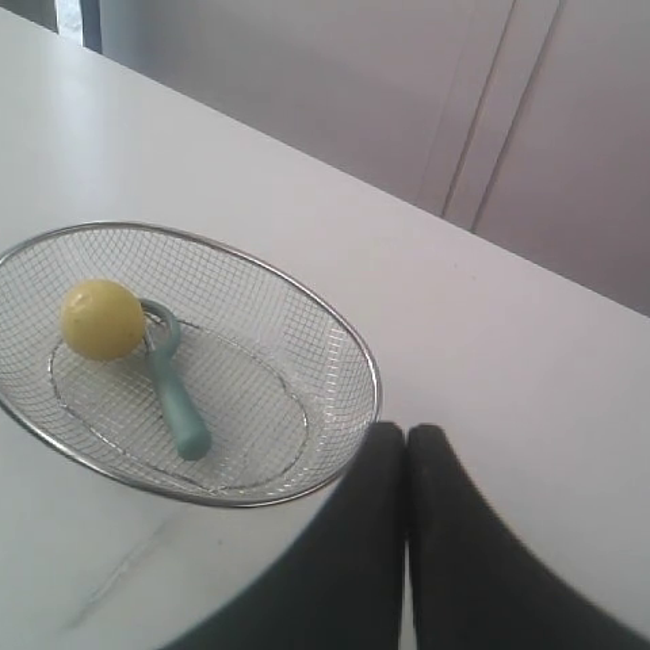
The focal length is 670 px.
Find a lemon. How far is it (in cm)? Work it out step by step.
Location: (102, 314)
Edges: (102, 279), (102, 359)
Size in the image = 359 − 279 = 80 px
Physical size ≈ 5.9 cm
Distance from the camera = focal length × physical size ÷ size in the image = 670 × 5.9 ÷ 80 = 49.4 cm
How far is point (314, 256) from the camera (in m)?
0.677
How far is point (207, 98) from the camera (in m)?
1.427
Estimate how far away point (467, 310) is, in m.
0.671
